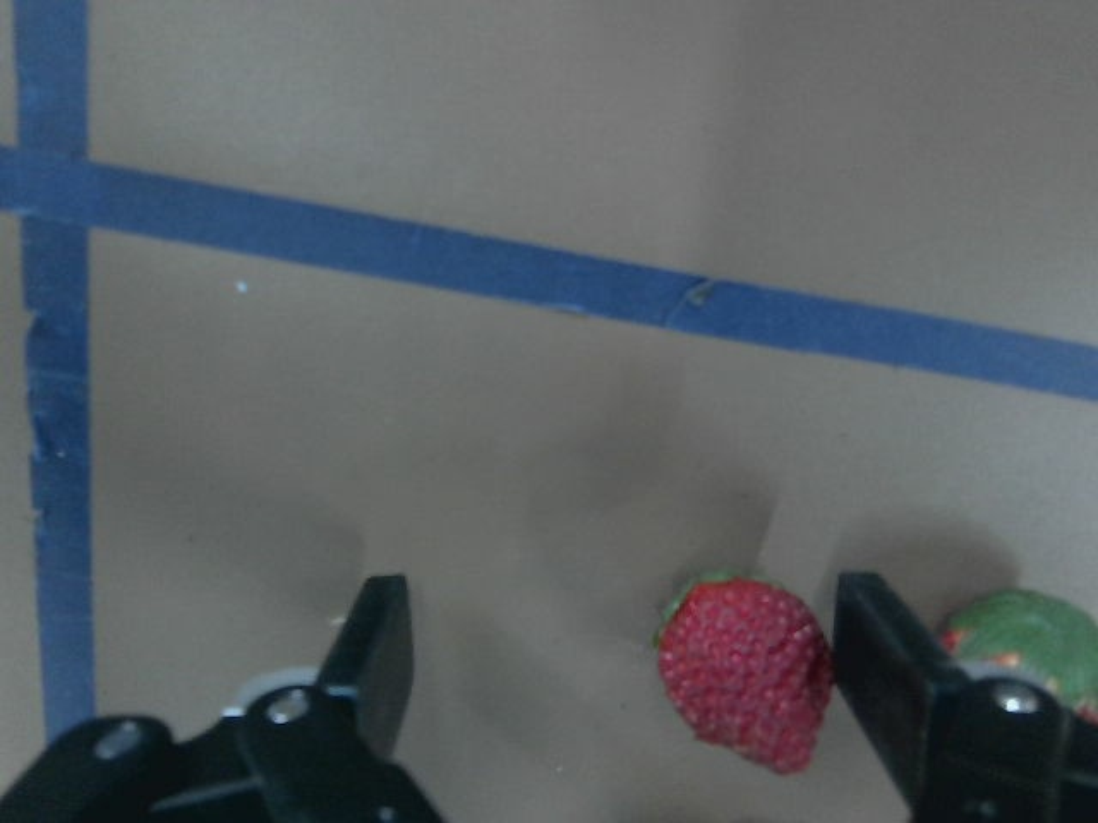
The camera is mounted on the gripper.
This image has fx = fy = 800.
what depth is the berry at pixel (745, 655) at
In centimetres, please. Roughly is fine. The berry at pixel (745, 655) sits about 14 centimetres away.
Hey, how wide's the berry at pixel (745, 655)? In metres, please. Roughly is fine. Roughly 0.03 metres.
